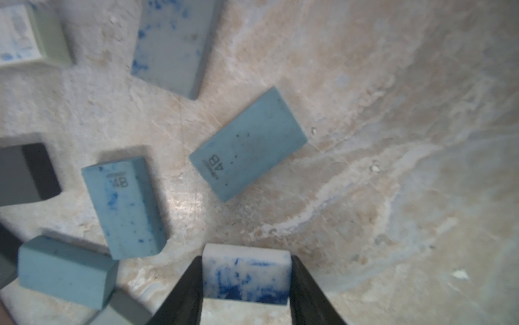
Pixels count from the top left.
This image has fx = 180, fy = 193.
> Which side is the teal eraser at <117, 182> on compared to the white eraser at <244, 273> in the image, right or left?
left
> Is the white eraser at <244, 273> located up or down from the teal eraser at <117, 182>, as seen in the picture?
down
